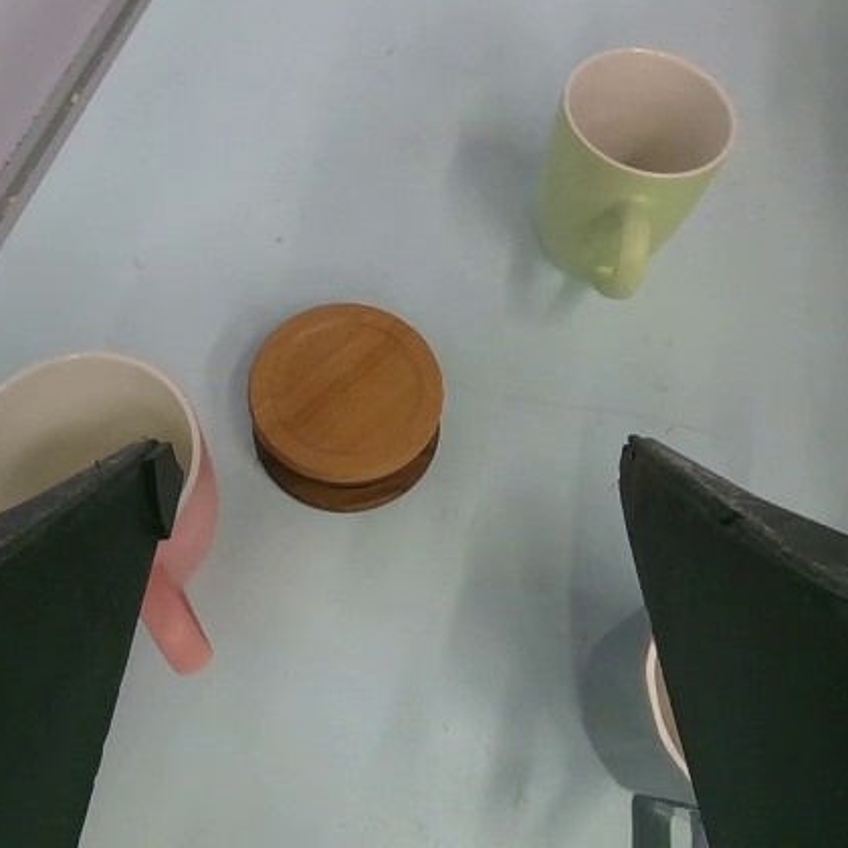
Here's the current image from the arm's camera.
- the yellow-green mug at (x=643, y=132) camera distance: 40.6 centimetres
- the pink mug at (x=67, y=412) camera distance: 29.8 centimetres
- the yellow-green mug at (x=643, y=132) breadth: 7.4 centimetres
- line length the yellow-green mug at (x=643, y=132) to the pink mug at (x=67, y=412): 30.7 centimetres
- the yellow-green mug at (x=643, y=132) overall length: 11.6 centimetres
